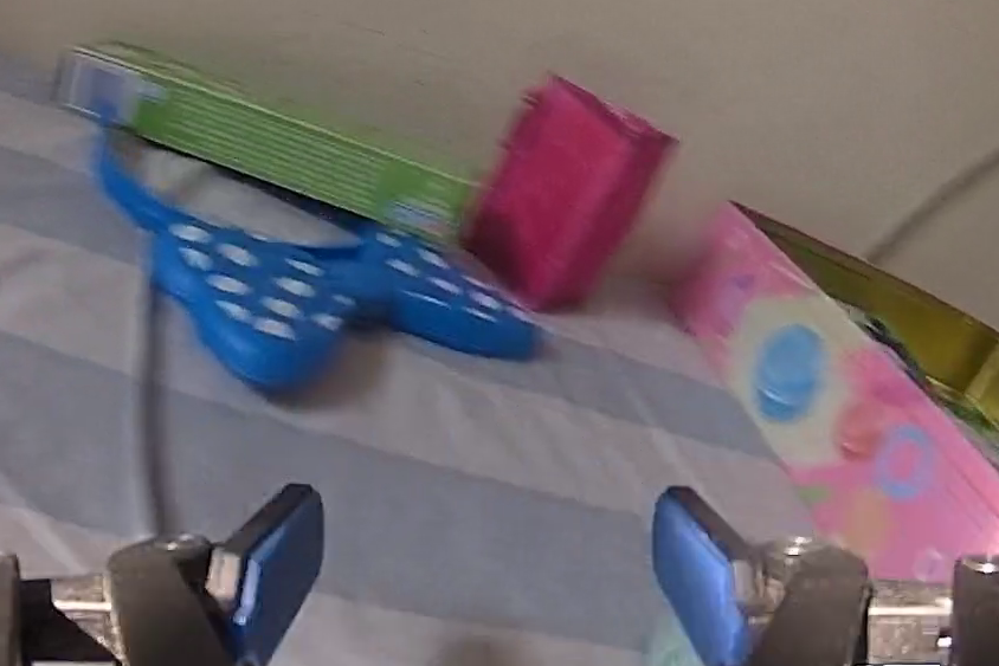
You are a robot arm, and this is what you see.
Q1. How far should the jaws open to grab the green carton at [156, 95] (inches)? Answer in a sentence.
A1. In reality, the green carton at [156, 95] is 1.3 inches wide.

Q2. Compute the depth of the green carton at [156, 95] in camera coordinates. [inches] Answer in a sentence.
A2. The distance from the camera to the green carton at [156, 95] is 14.2 inches.

